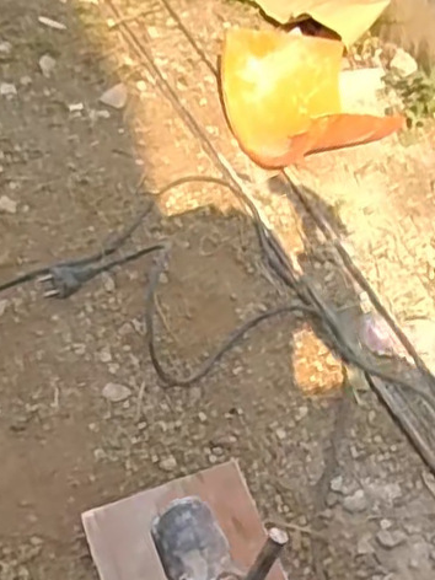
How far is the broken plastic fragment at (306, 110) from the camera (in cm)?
110.5
